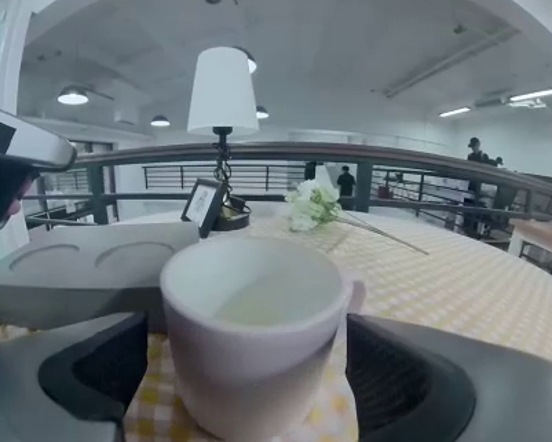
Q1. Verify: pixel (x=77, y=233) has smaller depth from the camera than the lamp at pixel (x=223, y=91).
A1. Yes

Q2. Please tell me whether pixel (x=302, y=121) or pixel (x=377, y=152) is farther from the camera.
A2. Pixel (x=302, y=121)

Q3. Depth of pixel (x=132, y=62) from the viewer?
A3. Approximately 2.79 meters

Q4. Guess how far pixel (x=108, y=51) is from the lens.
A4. Approximately 2.24 meters

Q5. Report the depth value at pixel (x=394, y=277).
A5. Approximately 0.26 meters

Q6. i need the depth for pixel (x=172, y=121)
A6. Approximately 4.55 meters

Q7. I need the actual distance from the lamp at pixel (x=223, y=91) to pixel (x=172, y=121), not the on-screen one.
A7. Approximately 5.38 meters

